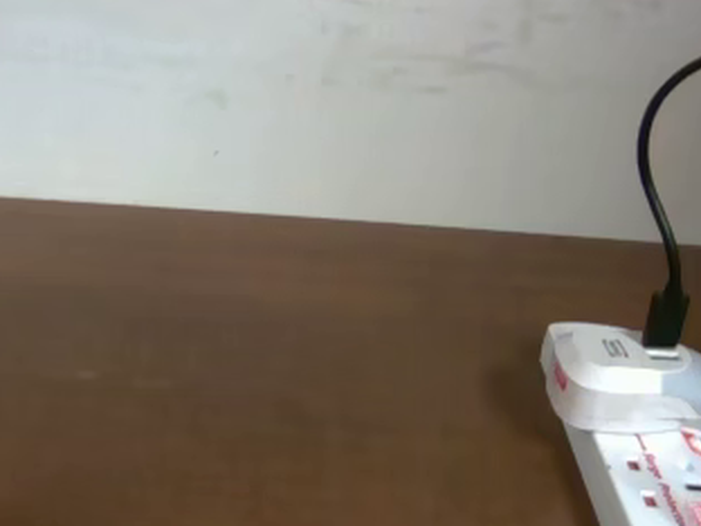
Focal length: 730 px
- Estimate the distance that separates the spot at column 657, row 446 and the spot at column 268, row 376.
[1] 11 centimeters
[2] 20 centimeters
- [2] 20 centimeters
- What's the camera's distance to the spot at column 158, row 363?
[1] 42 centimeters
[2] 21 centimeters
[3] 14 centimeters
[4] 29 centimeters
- [1] 42 centimeters
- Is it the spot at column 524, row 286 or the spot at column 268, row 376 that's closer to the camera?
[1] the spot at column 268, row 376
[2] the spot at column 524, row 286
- [1] the spot at column 268, row 376
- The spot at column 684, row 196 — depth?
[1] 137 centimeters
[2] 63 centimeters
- [2] 63 centimeters
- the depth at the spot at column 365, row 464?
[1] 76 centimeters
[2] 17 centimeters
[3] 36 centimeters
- [3] 36 centimeters
